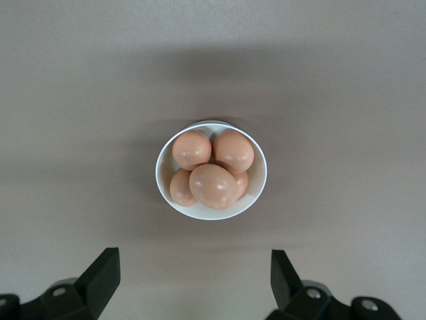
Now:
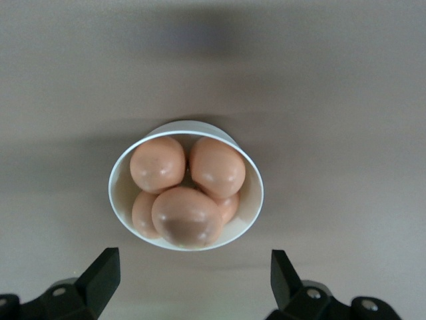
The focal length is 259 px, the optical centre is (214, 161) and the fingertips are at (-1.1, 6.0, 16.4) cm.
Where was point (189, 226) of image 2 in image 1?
[216, 190]
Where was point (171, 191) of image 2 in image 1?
[202, 166]
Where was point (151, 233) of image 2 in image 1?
[185, 200]
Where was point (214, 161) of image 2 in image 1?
[232, 146]
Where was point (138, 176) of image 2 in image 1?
[179, 156]
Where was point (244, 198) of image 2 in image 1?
[252, 177]
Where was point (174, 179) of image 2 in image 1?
[204, 158]
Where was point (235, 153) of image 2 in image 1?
[247, 140]
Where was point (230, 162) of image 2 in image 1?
[243, 146]
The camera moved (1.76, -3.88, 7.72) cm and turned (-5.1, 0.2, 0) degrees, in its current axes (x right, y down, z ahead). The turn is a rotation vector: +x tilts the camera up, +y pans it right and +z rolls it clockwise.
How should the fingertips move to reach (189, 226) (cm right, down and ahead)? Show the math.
In image 1: (216, 190)
Lens distortion: small
With the camera's turn undone = (216, 190) rotated by (5.1, -0.2, 0) degrees = (215, 167)
Parallax in y = 167 − 226 = -59 px
Pixels from centre = 167 − 161 = 6 px
Depth = (focal length × move down − pixels from centre × move ahead) ÷ parallax = (259 × (-3.88) − 6 × 7.72) ÷ (-59) = (-1004.92 − 46.32) ÷ (-59) = -1051.24 ÷ (-59) = 17.8 cm
Right of the camera = (x − centre x) × depth ÷ focal length = (189 − 214) × 17.8 ÷ 259 = -1.7 cm
Down from the camera = (y − centre y) × depth ÷ focal length = (226 − 161) × 17.8 ÷ 259 = 4.5 cm
From the fingertips = (right, down, depth) − fingertips = (-1.7, 4.5, 17.8) − (-1.1, 6.0, 16.4) = (-0.6, -1.5, 1.4) cm
If I closed now, would that point be between the fingertips? no
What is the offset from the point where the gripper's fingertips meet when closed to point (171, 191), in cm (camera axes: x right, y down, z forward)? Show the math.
In image 1: (202, 166)
Lens distortion: small
With the camera's turn undone = (202, 166) rotated by (5.1, -0.2, 0) degrees = (201, 143)
Parallax in y = 143 − 191 = -48 px
Pixels from centre = 143 − 161 = -18 px
Depth = (focal length × move down − pixels from centre × move ahead) ÷ parallax = (259 × (-3.88) − (-18) × 7.72) ÷ (-48) = (-1004.92 − (-138.96)) ÷ (-48) = -865.96 ÷ (-48) = 18.0 cm
Right of the camera = (x − centre x) × depth ÷ focal length = (171 − 214) × 18.0 ÷ 259 = -3.0 cm
Down from the camera = (y − centre y) × depth ÷ focal length = (191 − 161) × 18.0 ÷ 259 = 2.1 cm
From the fingertips = (right, down, depth) − fingertips = (-3.0, 2.1, 18.0) − (-1.1, 6.0, 16.4) = (-1.9, -3.9, 1.6) cm
If I closed now, would that point be between the fingertips? no
